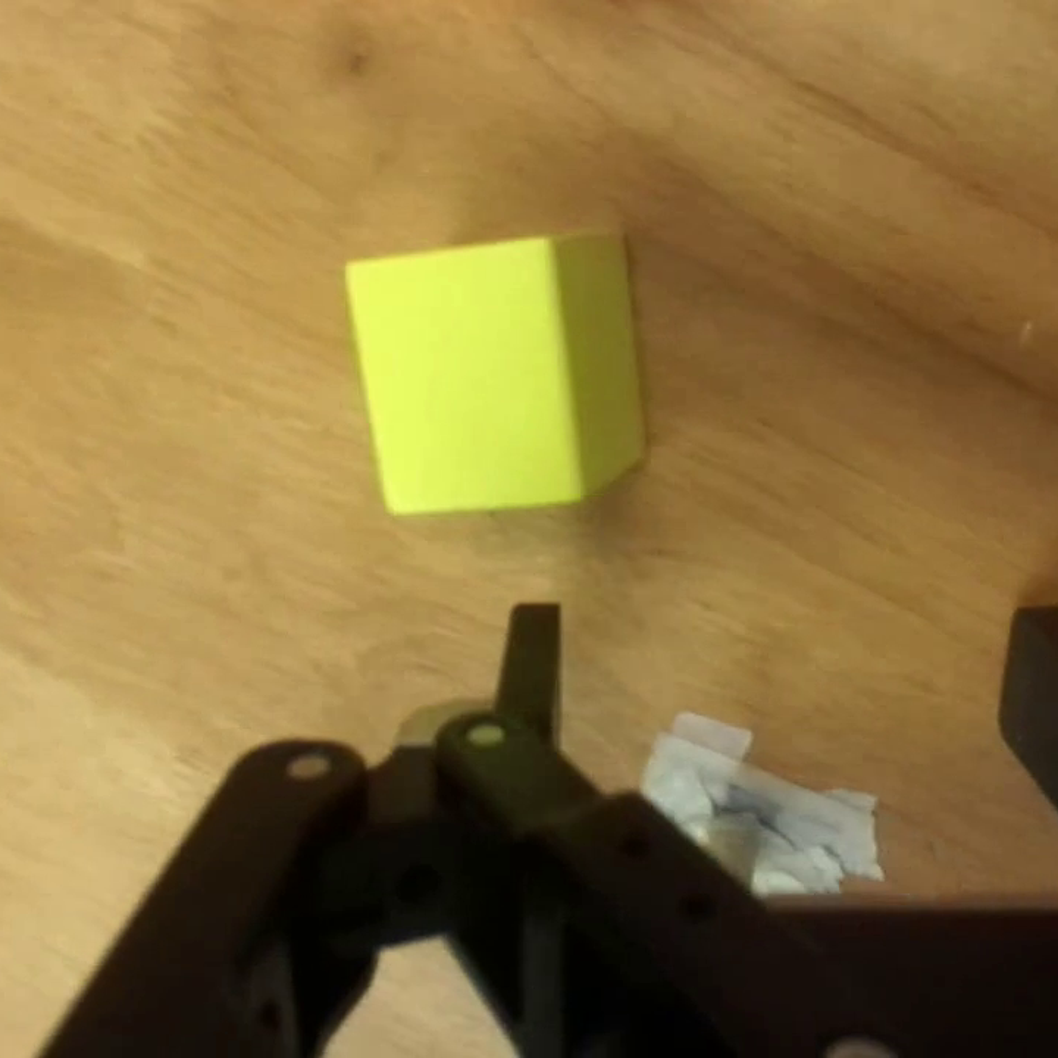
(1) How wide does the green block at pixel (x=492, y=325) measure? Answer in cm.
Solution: 3.9 cm
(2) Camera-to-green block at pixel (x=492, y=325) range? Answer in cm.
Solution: 13.7 cm
